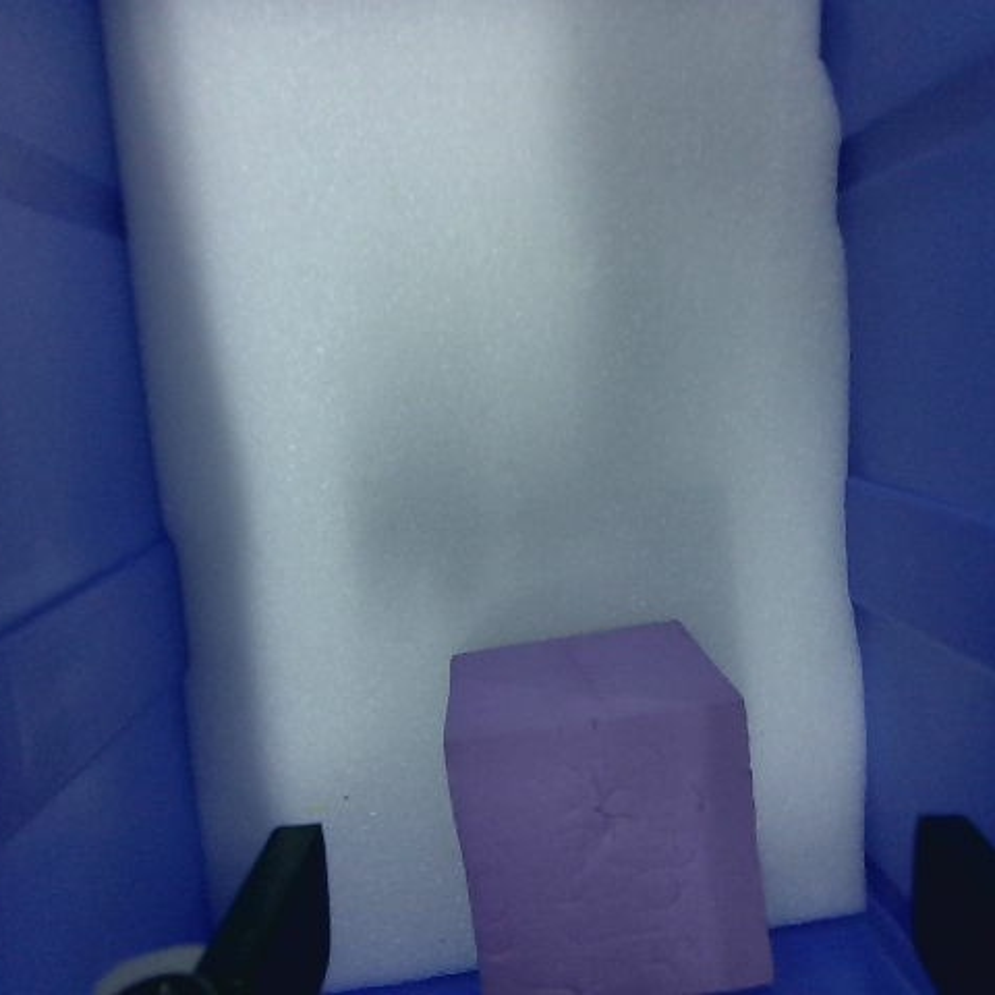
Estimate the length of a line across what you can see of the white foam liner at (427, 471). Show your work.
Physical span ≈ 16.8 cm
Opposite edges: (163, 502), (847, 423)
Span in the image = √((847 - 163)² + (502 - 423)²) = 689 px
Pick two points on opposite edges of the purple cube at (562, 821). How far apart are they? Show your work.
Physical span ≈ 5.7 cm
Opposite edges: (457, 833), (752, 801)
Span in the image = √((752 - 457)² + (833 - 801)²) = 297 px
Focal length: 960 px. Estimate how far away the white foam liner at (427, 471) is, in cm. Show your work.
Depth = focal length × physical span / span in the image = 960 × 16.8 / 689 = 23.4 cm
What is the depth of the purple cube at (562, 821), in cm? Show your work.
Depth = focal length × physical span / span in the image = 960 × 5.7 / 297 = 18.4 cm
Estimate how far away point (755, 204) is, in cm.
23.1
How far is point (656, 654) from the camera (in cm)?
21.7
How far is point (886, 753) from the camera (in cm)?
23.9
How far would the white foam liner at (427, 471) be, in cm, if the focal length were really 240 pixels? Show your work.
Depth = focal length × physical span / span in the image = 240 × 16.8 / 689 = 5.9 cm
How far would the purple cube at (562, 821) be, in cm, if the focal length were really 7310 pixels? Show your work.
Depth = focal length × physical span / span in the image = 7310 × 5.7 / 297 = 140.3 cm
